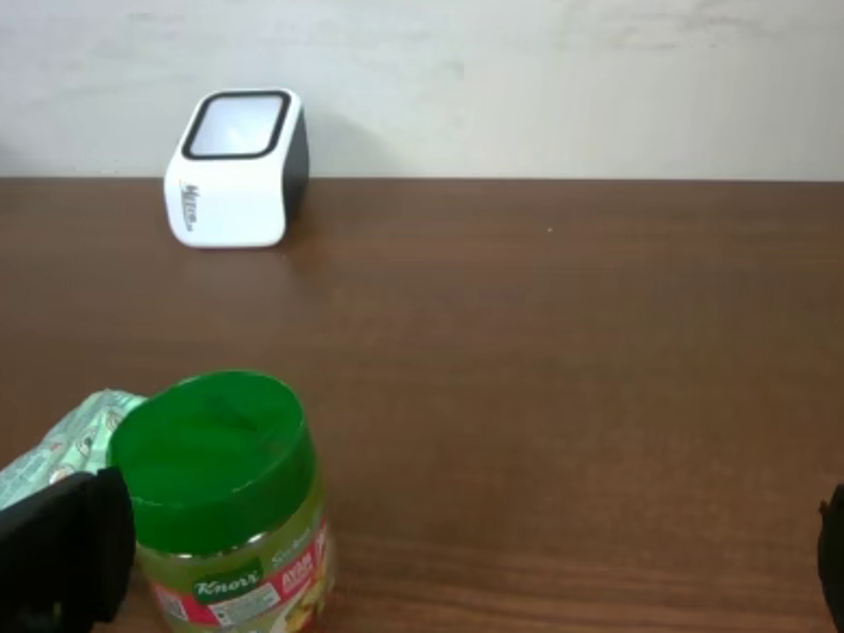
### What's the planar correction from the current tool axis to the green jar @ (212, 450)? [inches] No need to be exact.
It's 3 in left and 3 in down.

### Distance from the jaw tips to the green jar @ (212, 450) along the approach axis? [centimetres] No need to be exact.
The green jar @ (212, 450) is 11 cm ahead.

